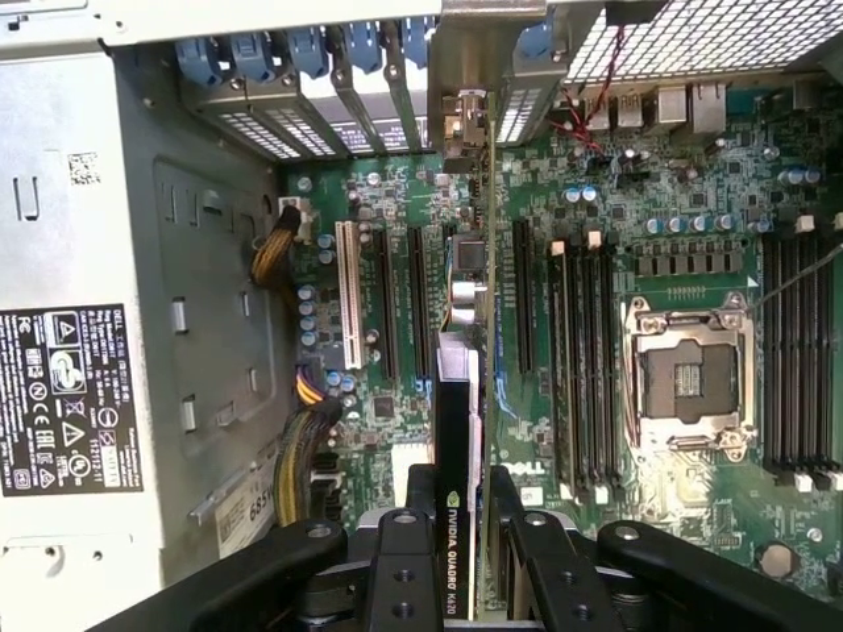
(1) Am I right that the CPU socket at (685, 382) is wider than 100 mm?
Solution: No.
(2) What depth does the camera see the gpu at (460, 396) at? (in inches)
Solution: Around 5 in.
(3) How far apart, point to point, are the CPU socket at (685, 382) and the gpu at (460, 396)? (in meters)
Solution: Around 0.23 m.
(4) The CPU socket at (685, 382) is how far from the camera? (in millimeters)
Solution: Around 305 mm.
